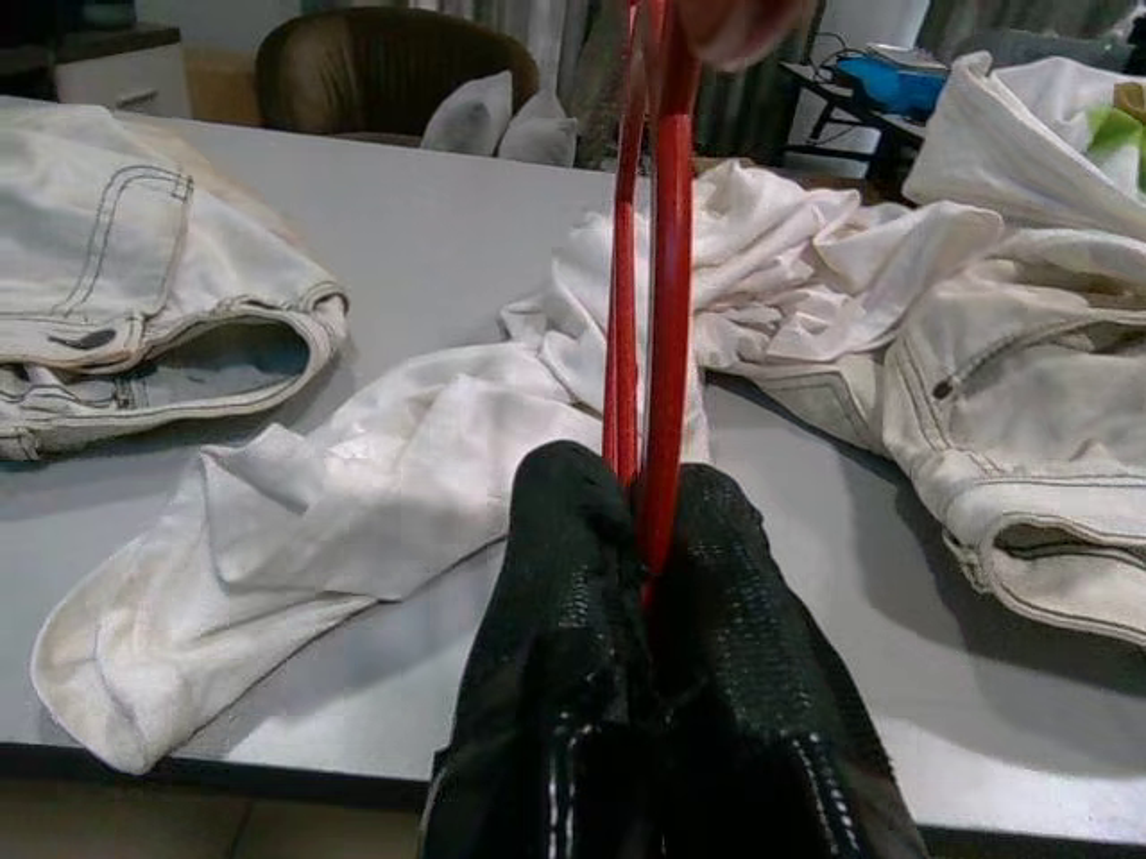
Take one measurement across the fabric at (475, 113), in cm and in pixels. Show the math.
Physical size ≈ 16.0 cm
Edges: (434, 113), (511, 113)
Size in the image = 511 - 434 = 77 px
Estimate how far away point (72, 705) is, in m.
0.193
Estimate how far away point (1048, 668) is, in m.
0.255
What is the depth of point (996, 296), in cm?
31.7
